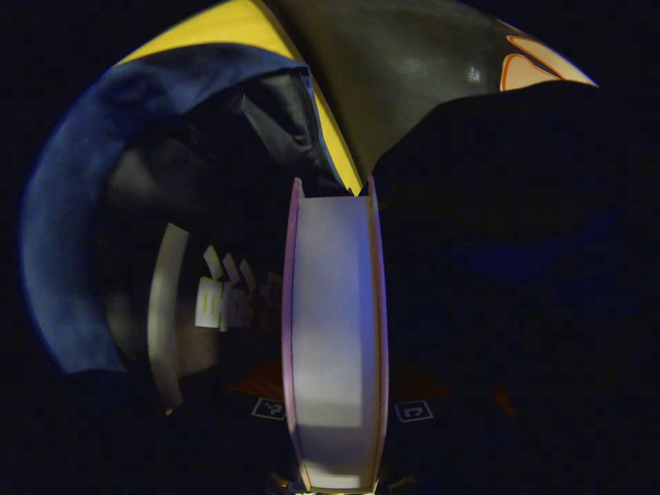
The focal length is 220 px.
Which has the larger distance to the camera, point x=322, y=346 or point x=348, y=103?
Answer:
Point x=348, y=103 is further away.
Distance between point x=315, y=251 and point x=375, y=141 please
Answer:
About 43.7 cm apart.
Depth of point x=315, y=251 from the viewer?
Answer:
7.8 cm, roughly.
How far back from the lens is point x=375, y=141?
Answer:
Its depth is about 41.4 cm.
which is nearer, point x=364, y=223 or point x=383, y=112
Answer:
Looks like point x=364, y=223.
